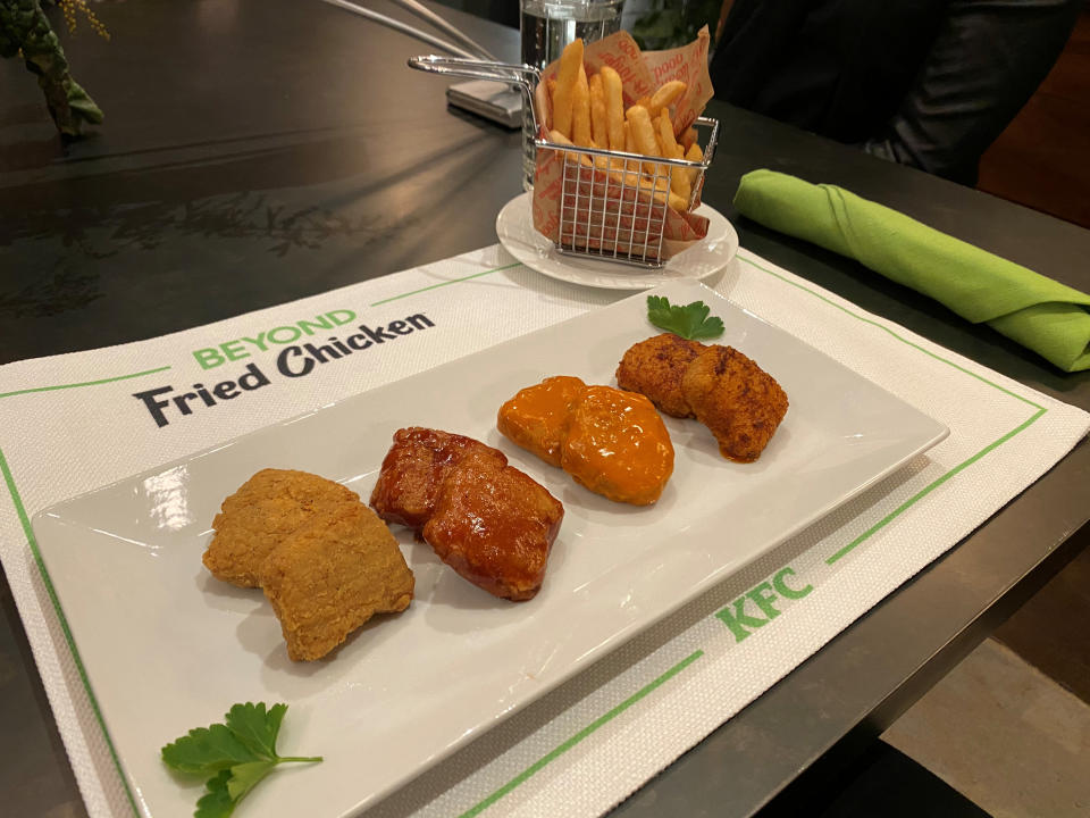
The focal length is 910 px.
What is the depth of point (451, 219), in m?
0.558
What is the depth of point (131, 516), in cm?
32.2
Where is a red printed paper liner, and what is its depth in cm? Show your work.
Pixel: (609, 181)
Edges: (593, 249), (704, 26)
Size in pixels = sqrt((704 - 593)**2 + (249 - 26)**2) = 249 px
Real size ~ 13.5 cm
Distance from the camera = focal length * real size / size in pixels = 910 * 13.5 / 249 = 49.3 cm
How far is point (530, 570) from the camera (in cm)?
31.1
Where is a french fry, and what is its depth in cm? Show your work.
Pixel: (625, 175)
Edges: (548, 135), (686, 208)
Size in pixels = sqrt((686 - 548)**2 + (208 - 135)**2) = 156 px
Real size ~ 8.1 cm
Distance from the camera = focal length * real size / size in pixels = 910 * 8.1 / 156 = 47.2 cm
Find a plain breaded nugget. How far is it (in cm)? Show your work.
Pixel: (334, 579)
Edges: (281, 628), (388, 529)
Size in pixels = sqrt((388 - 281)**2 + (628 - 529)**2) = 146 px
Real size ~ 4.8 cm
Distance from the camera = focal length * real size / size in pixels = 910 * 4.8 / 146 = 29.9 cm
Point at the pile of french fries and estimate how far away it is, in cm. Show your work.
Pixel: (621, 127)
Edges: (555, 77), (694, 182)
Size in pixels = sqrt((694 - 555)**2 + (182 - 77)**2) = 174 px
Real size ~ 9.3 cm
Distance from the camera = focal length * real size / size in pixels = 910 * 9.3 / 174 = 48.6 cm
